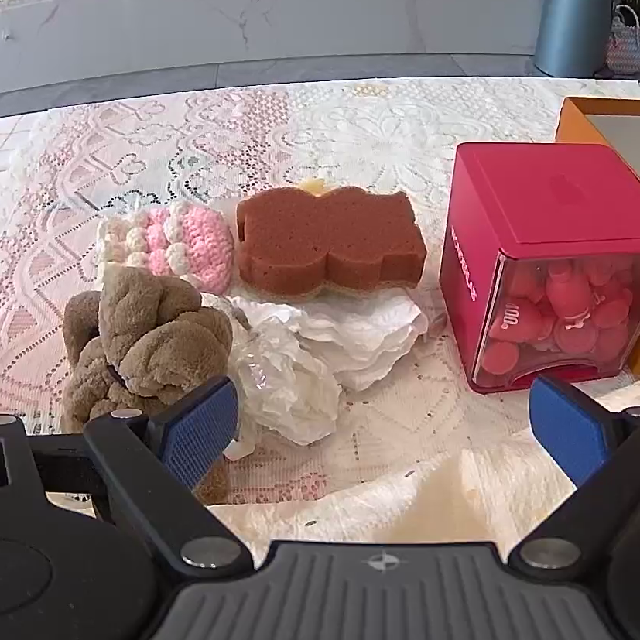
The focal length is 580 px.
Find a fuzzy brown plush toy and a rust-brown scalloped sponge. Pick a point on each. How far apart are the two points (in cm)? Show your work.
Fuzzy brown plush toy: pixel (148, 338), depth ≈ 24.0 cm
Rust-brown scalloped sponge: pixel (330, 237), depth ≈ 34.6 cm
Difference in the image plane ≈ 8.6 cm
Depth difference = 34.6 − 24.0 = 10.6 cm
Straight-line distance = √(difference in the image plane² + depth difference²) = √(8.6² + 10.6²) = 13.6 cm
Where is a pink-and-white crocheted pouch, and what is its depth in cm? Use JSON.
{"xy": [172, 241], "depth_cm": 33.7}
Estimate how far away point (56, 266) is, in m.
0.42
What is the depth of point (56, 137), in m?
0.58
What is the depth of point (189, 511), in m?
0.07
